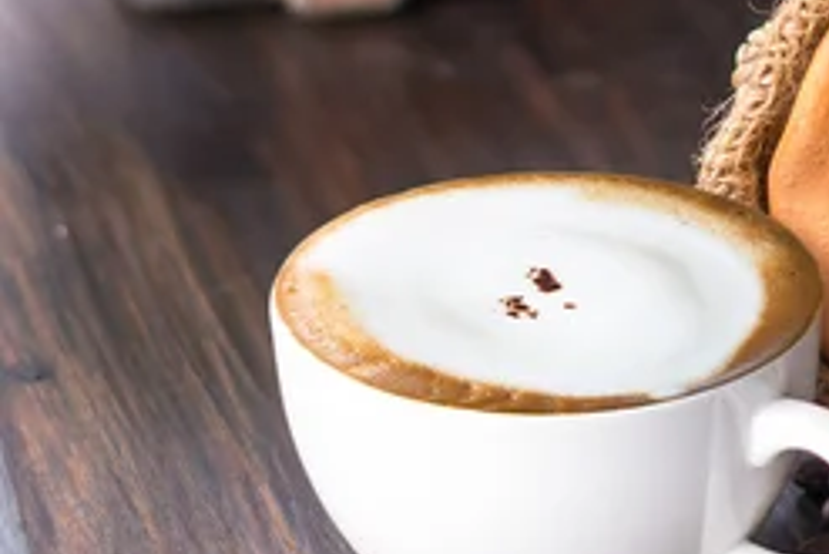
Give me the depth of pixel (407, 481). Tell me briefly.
76.8 cm or so.
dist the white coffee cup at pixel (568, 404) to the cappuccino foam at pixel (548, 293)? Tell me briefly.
Around 3.1 cm, point to point.
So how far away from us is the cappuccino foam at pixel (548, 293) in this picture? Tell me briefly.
Maybe 78.4 cm.
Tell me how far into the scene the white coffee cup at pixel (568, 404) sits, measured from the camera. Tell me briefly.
I'd estimate 75.8 cm.
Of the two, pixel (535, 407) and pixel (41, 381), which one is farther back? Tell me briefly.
pixel (41, 381)
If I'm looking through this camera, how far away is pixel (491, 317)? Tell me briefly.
About 77.9 cm.
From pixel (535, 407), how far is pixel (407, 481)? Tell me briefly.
About 2.7 cm, straight-line.
